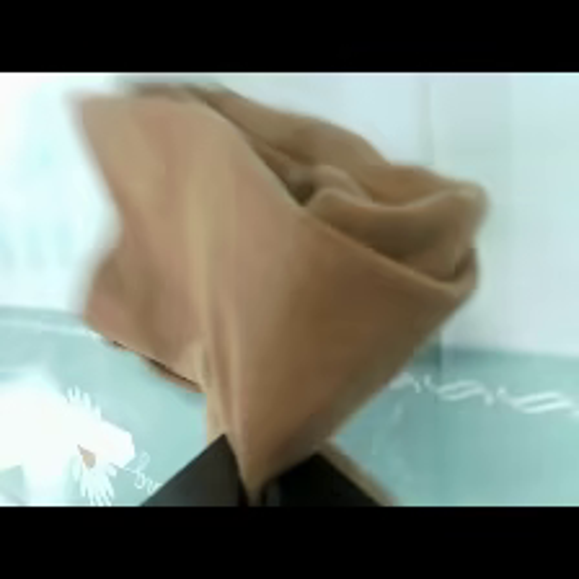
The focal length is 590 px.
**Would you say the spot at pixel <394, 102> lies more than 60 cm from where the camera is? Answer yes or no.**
no

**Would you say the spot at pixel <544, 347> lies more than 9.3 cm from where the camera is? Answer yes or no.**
yes

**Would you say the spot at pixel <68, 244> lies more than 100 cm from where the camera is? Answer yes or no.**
no

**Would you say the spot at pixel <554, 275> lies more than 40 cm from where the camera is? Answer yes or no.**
no

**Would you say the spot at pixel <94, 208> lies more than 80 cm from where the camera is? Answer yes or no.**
no

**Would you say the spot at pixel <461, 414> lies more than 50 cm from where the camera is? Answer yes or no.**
no

